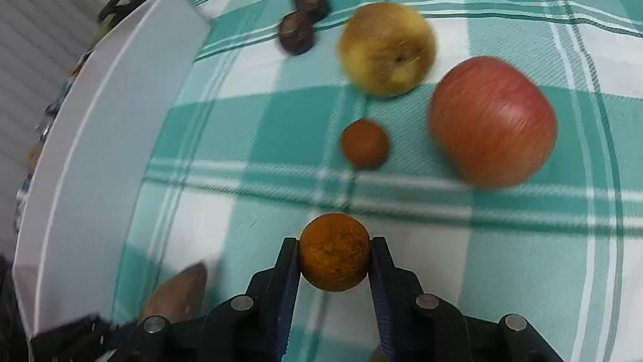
Reading the scene left to right like a line of text, which comes first, the small brown fruit @ column 364, row 144 or the red apple @ column 493, row 121? the small brown fruit
Imagine walking toward the camera from a point far beyond both objects along its line of sight. Which would you reach first, the small orange fruit @ column 335, row 252 or the small brown fruit @ column 364, row 144? the small brown fruit
If an object at the centre and the red apple @ column 493, row 121 were listed from right to left, would the red apple @ column 493, row 121 be listed before or after the centre object? before
If you ran a tape measure from the lens to each object, which of the yellow apple @ column 387, row 48 or the red apple @ column 493, row 121 would give the smaller reading? the red apple
After mirroring the image top-to-bottom, which would appear higher, the small orange fruit @ column 335, row 252 or the small brown fruit @ column 364, row 144? the small orange fruit
If the small orange fruit @ column 335, row 252 gets picked up only if it is not farther from the camera than the small brown fruit @ column 364, row 144, does the small orange fruit @ column 335, row 252 get picked up? yes
